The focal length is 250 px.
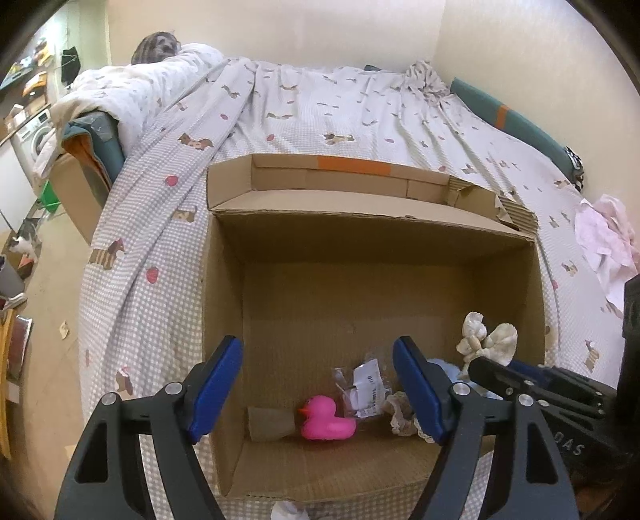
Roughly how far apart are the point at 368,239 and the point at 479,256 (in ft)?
0.47

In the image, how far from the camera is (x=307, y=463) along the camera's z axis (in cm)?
15.0

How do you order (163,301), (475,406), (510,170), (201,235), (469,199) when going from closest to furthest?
1. (475,406)
2. (163,301)
3. (469,199)
4. (201,235)
5. (510,170)

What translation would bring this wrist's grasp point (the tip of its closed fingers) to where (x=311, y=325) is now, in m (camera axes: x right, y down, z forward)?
(-0.005, 0.015, 0.097)

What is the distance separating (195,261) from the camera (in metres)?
0.29

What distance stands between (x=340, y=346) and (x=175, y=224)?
288 millimetres

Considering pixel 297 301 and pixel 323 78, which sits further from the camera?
pixel 323 78

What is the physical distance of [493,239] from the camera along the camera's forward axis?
0.17 metres

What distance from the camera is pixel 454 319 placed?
0.25 meters

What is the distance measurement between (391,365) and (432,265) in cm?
11.9

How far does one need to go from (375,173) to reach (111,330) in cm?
39.0

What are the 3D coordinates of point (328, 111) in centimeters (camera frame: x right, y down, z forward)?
(3.2, -45.8, 59.5)

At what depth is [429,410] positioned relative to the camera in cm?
6.9

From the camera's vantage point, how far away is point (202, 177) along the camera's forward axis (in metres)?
0.39

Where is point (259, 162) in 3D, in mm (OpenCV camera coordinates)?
(-73, -139, 284)

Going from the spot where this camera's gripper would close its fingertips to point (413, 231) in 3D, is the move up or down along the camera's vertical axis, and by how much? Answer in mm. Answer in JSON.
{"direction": "up", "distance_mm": 64}

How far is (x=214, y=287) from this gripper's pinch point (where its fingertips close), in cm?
6.6

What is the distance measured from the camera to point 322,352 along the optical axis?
0.22 meters

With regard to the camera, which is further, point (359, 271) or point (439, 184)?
point (439, 184)

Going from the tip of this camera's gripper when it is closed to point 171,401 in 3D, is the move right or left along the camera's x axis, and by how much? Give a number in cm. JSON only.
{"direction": "left", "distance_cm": 4.9}

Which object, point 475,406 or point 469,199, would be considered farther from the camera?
point 469,199

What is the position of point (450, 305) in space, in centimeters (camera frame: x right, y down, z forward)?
(15.2, 3.8, 25.0)

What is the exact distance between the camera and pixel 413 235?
173 mm

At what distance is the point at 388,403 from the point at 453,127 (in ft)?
2.98

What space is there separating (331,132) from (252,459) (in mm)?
613

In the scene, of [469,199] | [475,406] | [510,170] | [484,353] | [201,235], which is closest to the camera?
[475,406]

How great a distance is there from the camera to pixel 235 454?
144mm
